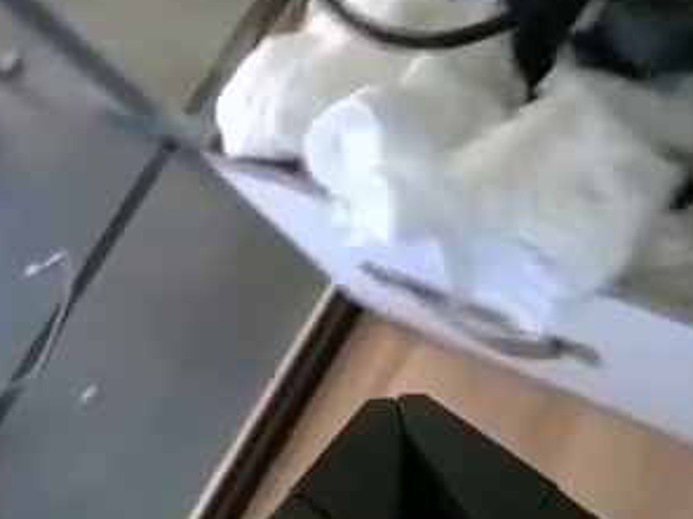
The scene depth at the spot at (27, 41) is 9.3 feet.
From the camera's viewpoint, the farther of the spot at (76, 259) and the spot at (52, 118) is the spot at (52, 118).
Relative to the camera, the spot at (182, 158) sits at a depth of 6.7 feet.
Taking depth into account, the spot at (27, 41) and the spot at (278, 447) are 9.0 feet apart.
Of the pair the spot at (668, 334) and the spot at (574, 461), the one farther out is the spot at (574, 461).
From the viewpoint of this photo, the spot at (278, 447) is 1.8 feet away.
The spot at (668, 334) lies at a distance from the spot at (52, 118) of about 8.2 feet.
